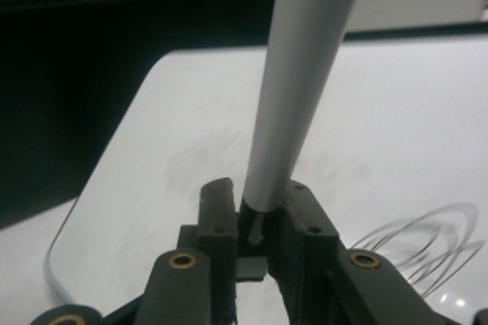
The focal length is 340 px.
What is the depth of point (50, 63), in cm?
52.4
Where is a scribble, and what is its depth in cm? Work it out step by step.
Pixel: (424, 242)
Opposite edges: (409, 220), (448, 278)
Span in pixels = √((448 − 409)² + (278 − 220)²) = 70 px
Physical span ≈ 3.4 cm
Depth = focal length × physical span / span in pixels = 340 × 3.4 / 70 = 16.5 cm
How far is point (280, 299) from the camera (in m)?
0.208
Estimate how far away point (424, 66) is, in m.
0.217
